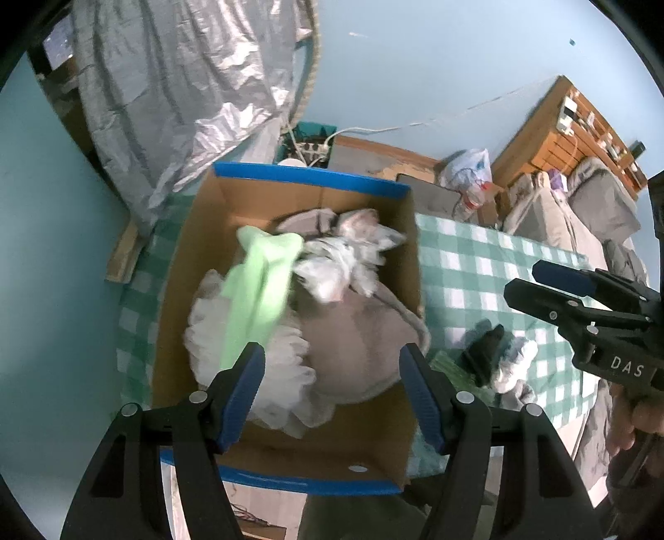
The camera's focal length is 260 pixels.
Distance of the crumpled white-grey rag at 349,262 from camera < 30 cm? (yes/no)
yes
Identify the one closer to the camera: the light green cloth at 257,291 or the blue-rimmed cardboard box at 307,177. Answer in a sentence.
The light green cloth is nearer the lens.
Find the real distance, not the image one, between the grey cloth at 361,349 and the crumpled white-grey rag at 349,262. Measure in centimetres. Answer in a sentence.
They're about 7.5 cm apart.
